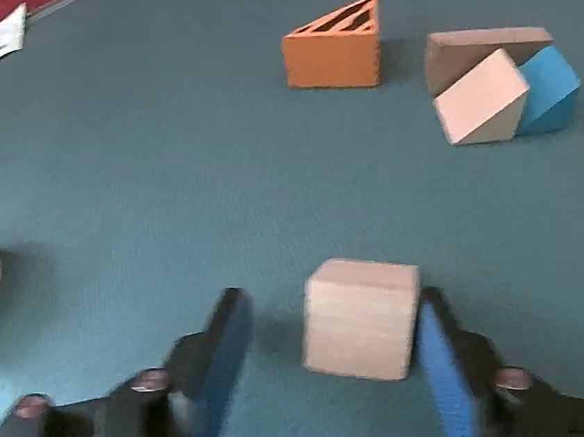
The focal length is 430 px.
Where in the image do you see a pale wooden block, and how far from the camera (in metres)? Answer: (360, 318), 0.111 meters
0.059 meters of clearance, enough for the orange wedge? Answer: Yes.
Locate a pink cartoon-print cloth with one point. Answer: Not visible.
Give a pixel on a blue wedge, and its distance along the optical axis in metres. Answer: (547, 91), 0.164 meters
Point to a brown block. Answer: (480, 44)
